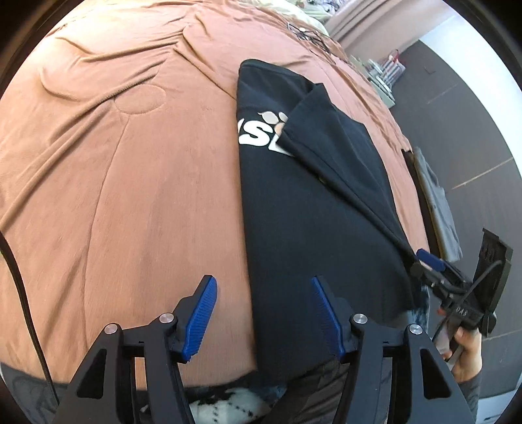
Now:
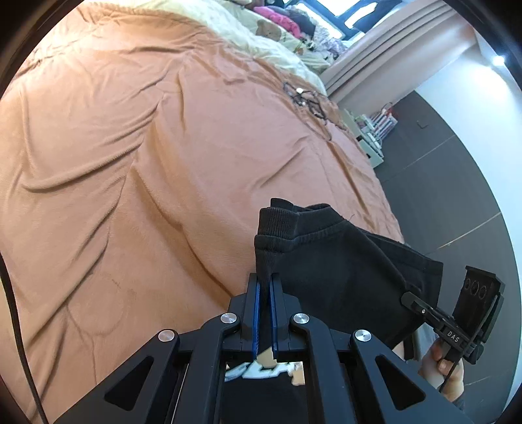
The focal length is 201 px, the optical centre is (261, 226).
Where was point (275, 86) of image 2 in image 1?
[279, 25]
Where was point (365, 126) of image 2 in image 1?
[372, 69]
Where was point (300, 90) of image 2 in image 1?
[303, 30]
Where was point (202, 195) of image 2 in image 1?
[227, 62]
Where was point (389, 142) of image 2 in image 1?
[399, 86]
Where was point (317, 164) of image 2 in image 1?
[322, 73]
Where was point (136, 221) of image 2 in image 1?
[178, 67]
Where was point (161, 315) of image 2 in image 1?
[193, 107]
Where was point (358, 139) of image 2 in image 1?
[367, 81]
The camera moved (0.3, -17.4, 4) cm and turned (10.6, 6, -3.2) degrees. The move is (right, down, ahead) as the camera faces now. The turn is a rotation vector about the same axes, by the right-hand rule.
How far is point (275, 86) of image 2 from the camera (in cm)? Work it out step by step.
In image 1: (279, 25)
Lens distortion: too large to triangulate
Depth by eye ~ 53.3 cm
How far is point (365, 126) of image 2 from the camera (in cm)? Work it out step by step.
In image 1: (372, 69)
Lens distortion: too large to triangulate
Depth by eye ~ 123.1 cm
